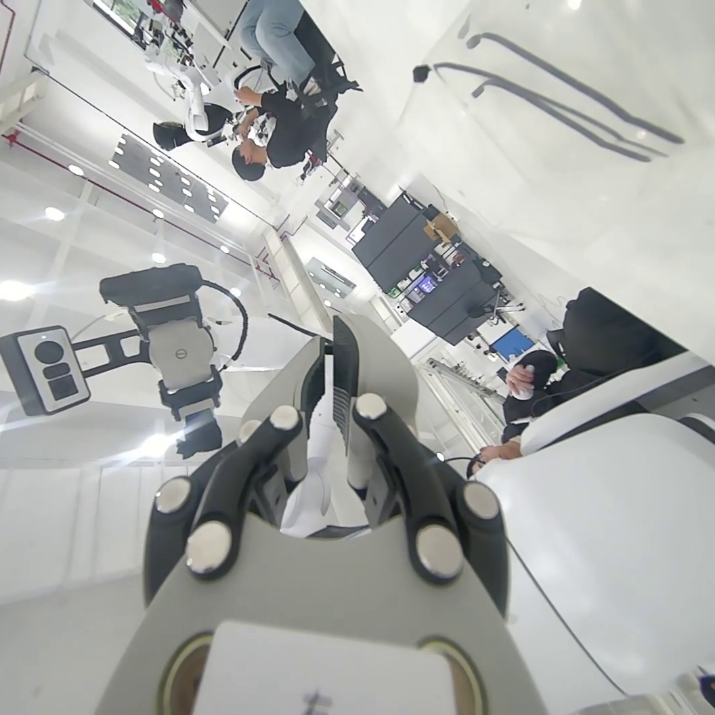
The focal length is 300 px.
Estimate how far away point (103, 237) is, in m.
5.262
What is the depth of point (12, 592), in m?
2.945
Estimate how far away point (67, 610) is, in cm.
298.1
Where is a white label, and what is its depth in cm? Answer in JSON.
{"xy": [327, 671], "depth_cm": 4.4}
